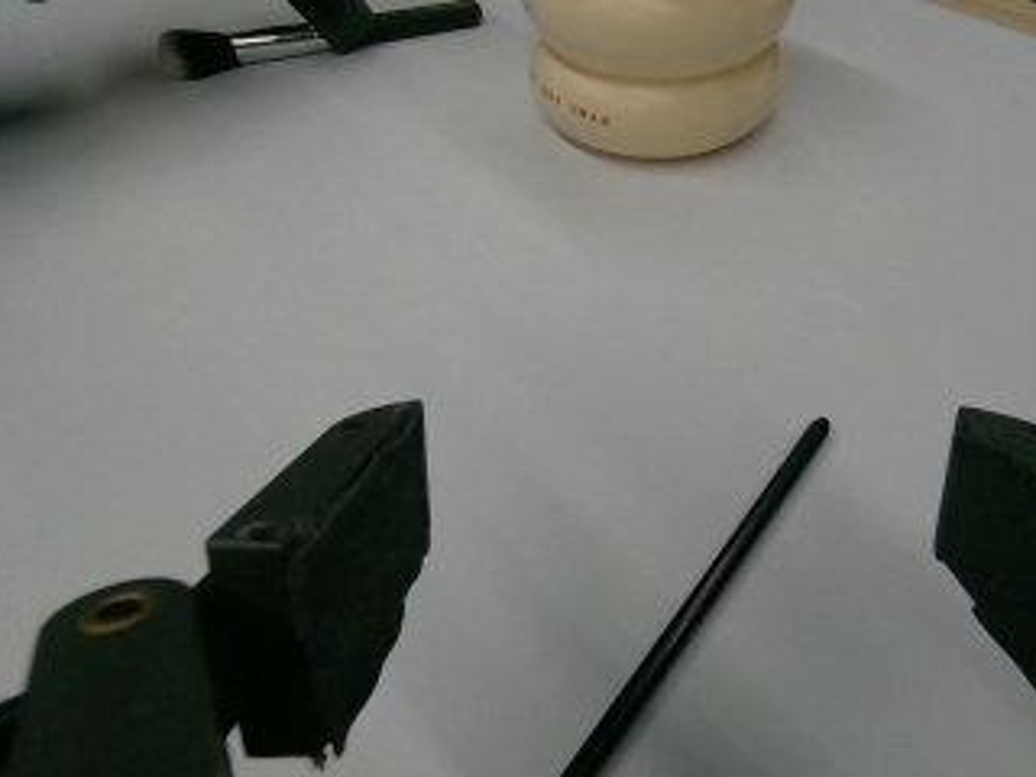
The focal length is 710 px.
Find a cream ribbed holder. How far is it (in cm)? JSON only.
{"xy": [655, 69], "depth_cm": 24.5}
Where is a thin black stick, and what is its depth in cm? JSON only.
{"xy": [603, 739], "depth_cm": 14.5}
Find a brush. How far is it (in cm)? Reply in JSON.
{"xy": [199, 53], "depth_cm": 33.8}
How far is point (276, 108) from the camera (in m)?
0.320
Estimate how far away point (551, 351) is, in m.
0.217
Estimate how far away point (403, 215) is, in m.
0.265
